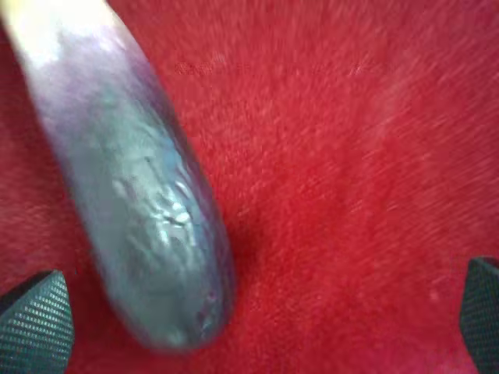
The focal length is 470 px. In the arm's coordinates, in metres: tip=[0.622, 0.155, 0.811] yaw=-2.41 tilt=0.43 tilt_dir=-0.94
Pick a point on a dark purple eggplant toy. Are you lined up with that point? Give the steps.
Dark purple eggplant toy: at (149, 234)
Spot straight below the gripper: (253, 261)
Gap right in the image ≈ -0.032 m
Gap up in the image ≈ 0.015 m
Image right, in the arm's axes = (cos(yaw), sin(yaw)) = (cos(-2.41), sin(-2.41)) = (-0.744, -0.668)
Image up, in the arm's axes = (-sin(yaw), cos(yaw)) = (0.668, -0.744)
Move = gap right × image right + gap up × image up = -0.032 × (-0.744, -0.668) + 0.015 × (0.668, -0.744) = (0.034, 0.010) m
Target = tip + move = (0.622, 0.155) + (0.034, 0.010) = (0.656, 0.165) m
Distance to move = √(0.034² + 0.010²) = 0.035 m
Lined up (within 0.02 m)? 0.035 ≥ 0.02, so no
